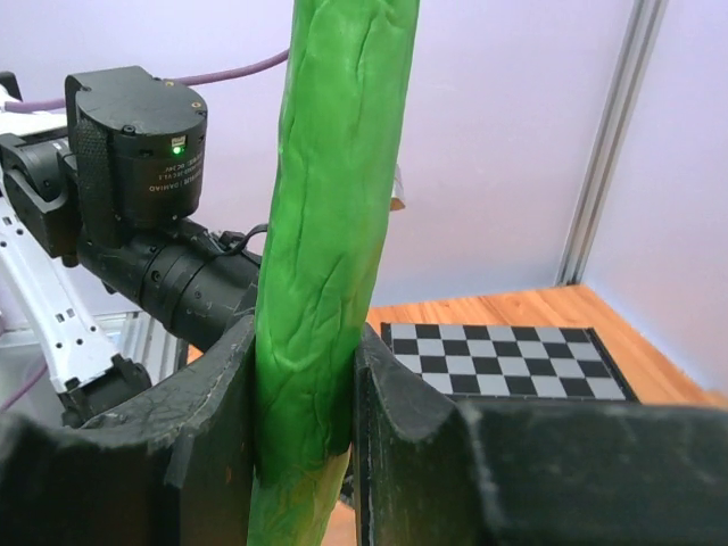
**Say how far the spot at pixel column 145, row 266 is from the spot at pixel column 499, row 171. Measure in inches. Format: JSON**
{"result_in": 27.3}

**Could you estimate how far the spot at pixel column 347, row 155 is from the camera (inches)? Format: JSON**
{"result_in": 3.9}

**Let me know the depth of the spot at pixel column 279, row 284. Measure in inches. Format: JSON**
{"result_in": 4.2}

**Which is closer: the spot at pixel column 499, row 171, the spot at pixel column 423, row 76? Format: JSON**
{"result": "spot at pixel column 423, row 76"}

